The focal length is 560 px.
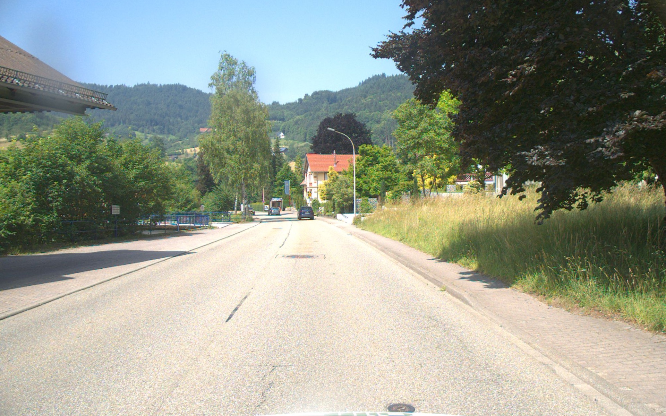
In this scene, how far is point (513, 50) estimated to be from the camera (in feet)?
24.7

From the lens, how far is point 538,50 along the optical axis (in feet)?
23.4

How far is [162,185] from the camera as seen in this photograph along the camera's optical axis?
36.2 m

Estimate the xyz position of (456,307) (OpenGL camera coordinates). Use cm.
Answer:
(182, -150, -862)

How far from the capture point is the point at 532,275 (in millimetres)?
9460

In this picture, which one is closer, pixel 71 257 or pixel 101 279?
pixel 101 279

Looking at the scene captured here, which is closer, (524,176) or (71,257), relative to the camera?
(524,176)

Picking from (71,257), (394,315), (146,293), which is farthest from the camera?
(71,257)

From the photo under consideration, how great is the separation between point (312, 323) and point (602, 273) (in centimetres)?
435

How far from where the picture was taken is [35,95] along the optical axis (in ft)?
47.1

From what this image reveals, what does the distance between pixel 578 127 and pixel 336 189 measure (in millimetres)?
56401

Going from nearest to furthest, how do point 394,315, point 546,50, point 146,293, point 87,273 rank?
point 546,50, point 394,315, point 146,293, point 87,273

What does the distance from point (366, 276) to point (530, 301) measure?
4.43 m

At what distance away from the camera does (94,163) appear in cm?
2881

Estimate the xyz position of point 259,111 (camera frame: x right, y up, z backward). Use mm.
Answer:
(-9625, 10826, -68210)

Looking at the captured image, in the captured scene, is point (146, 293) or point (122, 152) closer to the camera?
point (146, 293)

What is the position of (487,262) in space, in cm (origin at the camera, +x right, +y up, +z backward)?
(314, -116, -1179)

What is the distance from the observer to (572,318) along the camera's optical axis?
7211 millimetres

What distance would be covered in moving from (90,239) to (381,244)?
17.1m

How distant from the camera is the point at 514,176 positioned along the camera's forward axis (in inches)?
379

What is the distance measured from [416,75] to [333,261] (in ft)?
18.9

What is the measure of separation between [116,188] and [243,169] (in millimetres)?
28788

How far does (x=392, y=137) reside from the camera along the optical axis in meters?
42.0
